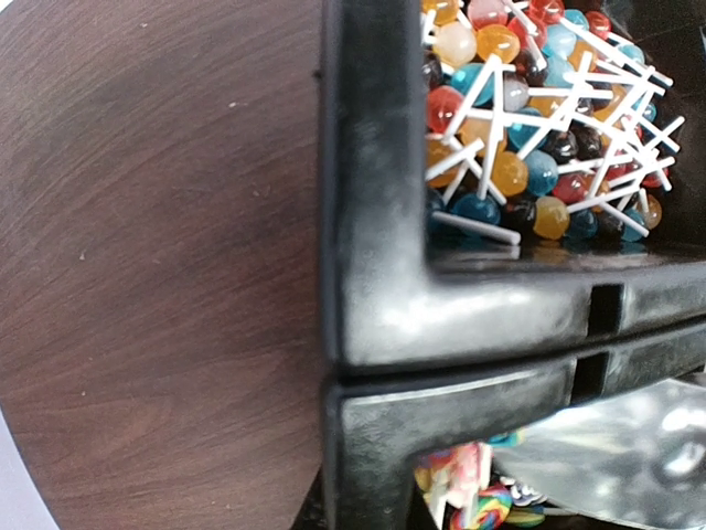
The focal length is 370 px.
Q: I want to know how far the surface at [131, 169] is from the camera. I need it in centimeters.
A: The depth is 18.5 cm.
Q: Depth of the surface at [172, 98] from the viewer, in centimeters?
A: Looks like 18.5 cm.
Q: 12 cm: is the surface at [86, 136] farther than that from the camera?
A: yes
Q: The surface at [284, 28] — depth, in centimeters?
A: Approximately 18.5 cm.
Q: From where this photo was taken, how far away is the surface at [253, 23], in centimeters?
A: Maybe 18.5 cm.
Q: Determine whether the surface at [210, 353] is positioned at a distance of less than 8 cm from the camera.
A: no
